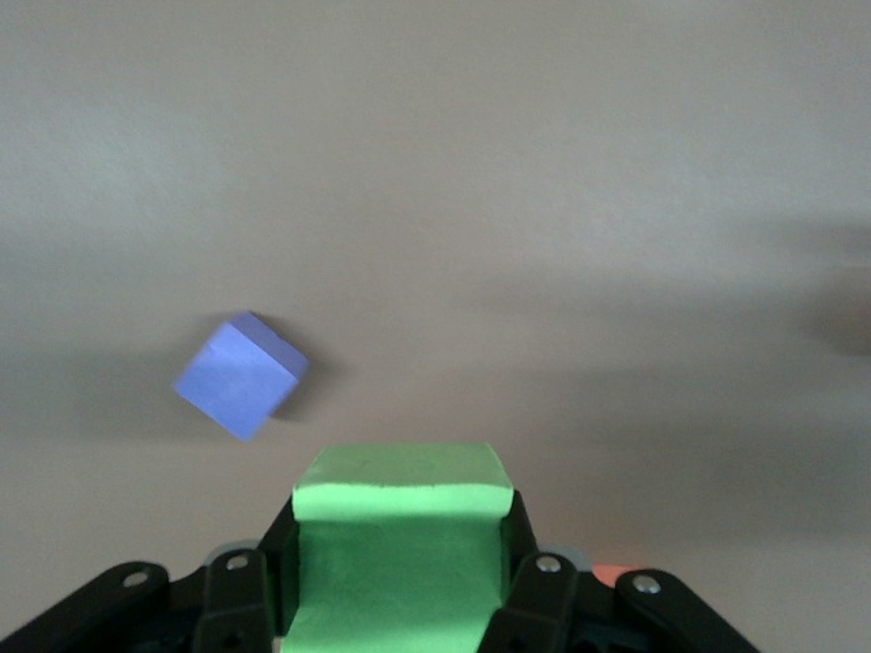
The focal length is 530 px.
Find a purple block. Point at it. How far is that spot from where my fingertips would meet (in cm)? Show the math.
Where the fingertips would meet: at (406, 531), depth ≈ 16.4 cm
Purple block: at (241, 377), depth ≈ 34.9 cm
Forward = object depth - fingertip depth = 34.9 - 16.4 = 18.5 cm
Right of the fingertips ≈ -12.1 cm
Down from the fingertips ≈ -3.2 cm
Distance = √(forward² + right² + down²) = √(18.5² + (-12.1)² + (-3.2)²) = 22.3 cm
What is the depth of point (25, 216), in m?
0.367
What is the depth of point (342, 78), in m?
0.377
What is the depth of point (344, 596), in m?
0.129
